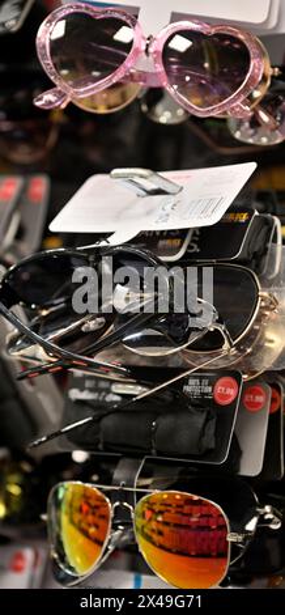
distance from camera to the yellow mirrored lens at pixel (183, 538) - 789 mm
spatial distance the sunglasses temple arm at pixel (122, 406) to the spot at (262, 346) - 93 mm
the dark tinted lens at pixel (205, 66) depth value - 783 mm
